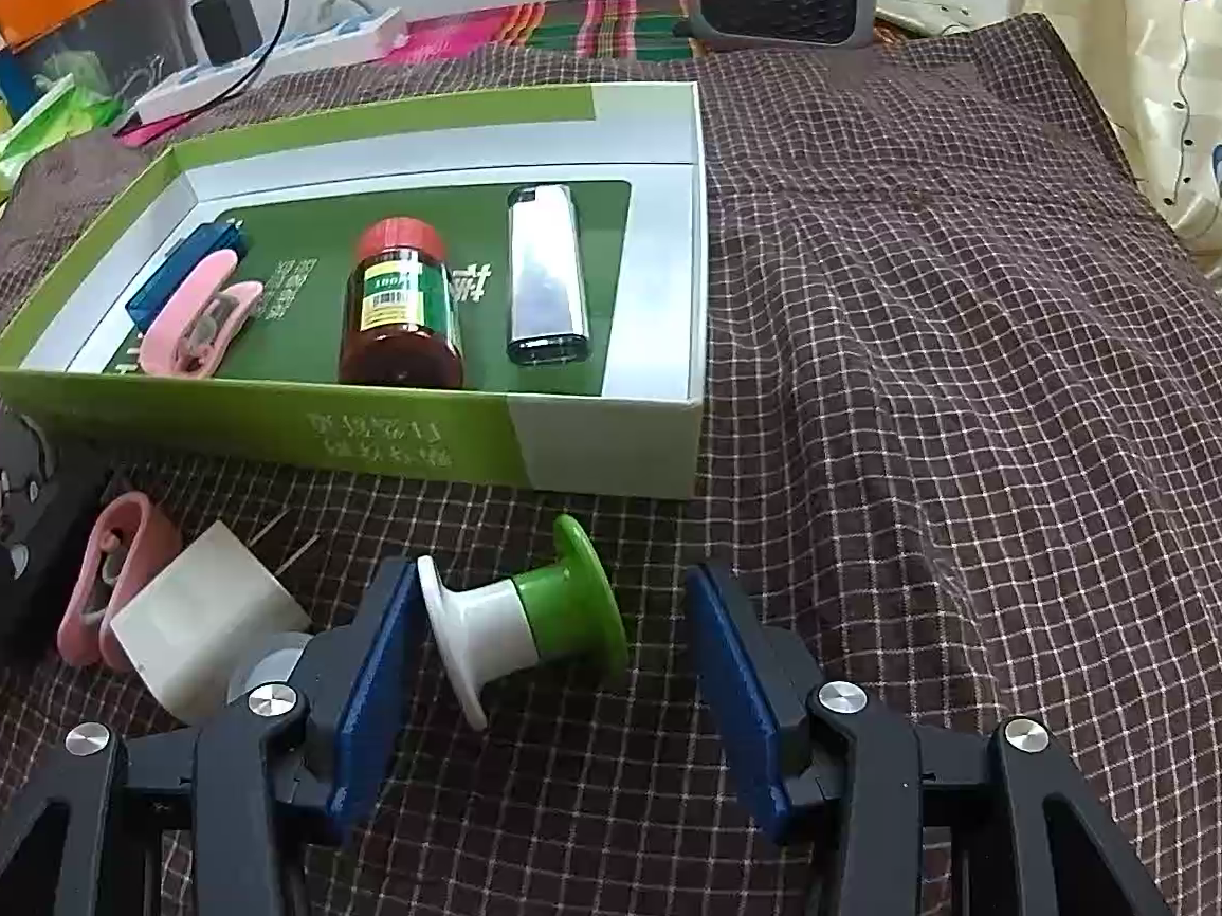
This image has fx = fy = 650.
Input: For my lab report, what is the width of the silver lighter? (in centimeters) No need to be exact.
Output: 2
Input: Estimate the real-world distance between the box at column 615, row 422 and the silver lighter at column 550, row 308. (in centimeters) No need to be exact.
Output: 6
Input: Compute the depth of the brown checked cloth in camera coordinates. (in centimeters) No need to be exact.
Output: 14
